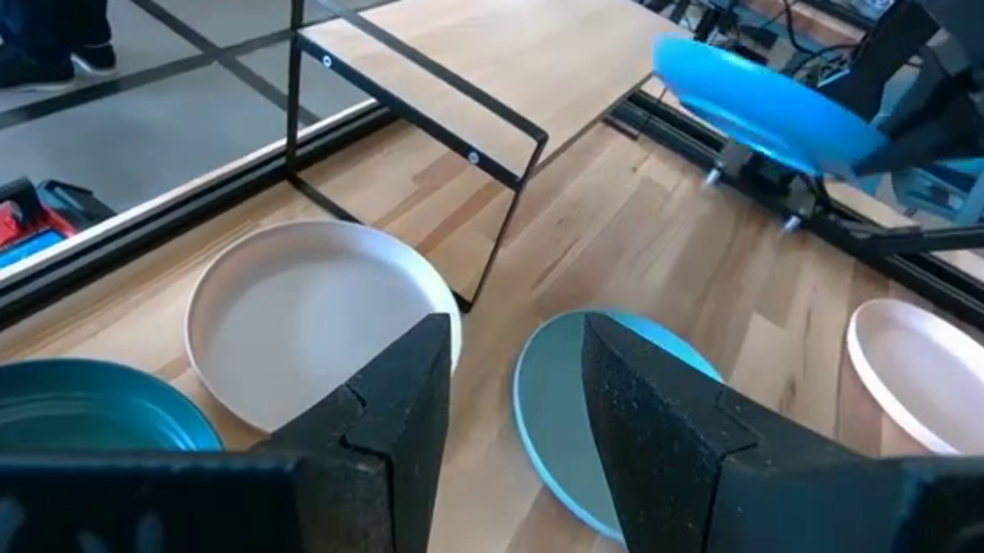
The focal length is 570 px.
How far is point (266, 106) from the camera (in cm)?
201.3
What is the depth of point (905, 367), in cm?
56.1
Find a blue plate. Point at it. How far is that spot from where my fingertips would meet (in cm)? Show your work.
Where the fingertips would meet: pixel (525, 340), depth ≈ 11.0 cm
Blue plate: pixel (771, 113), depth ≈ 36.6 cm
Ahead = object depth - fingertip depth = 36.6 - 11.0 = 25.6 cm
Right of the fingertips ≈ 18.4 cm
Down from the fingertips ≈ -10.1 cm
Total distance = √(ahead² + right² + down²) = √(25.6² + 18.4² + (-10.1)²) = 33.1 cm
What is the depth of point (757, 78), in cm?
36.5
